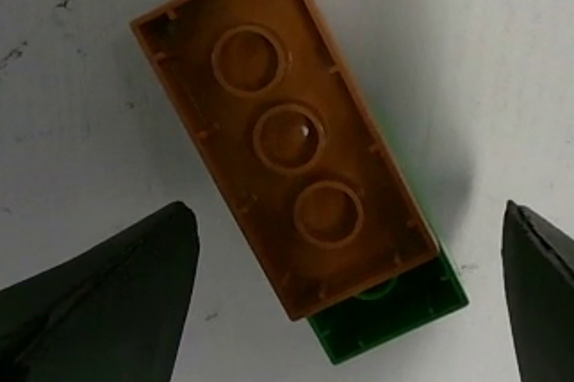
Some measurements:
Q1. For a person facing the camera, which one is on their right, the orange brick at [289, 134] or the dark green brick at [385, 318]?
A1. the orange brick

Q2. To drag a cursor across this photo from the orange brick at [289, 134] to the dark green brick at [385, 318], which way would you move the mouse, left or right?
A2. right

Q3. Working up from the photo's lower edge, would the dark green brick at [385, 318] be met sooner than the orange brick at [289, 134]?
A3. yes

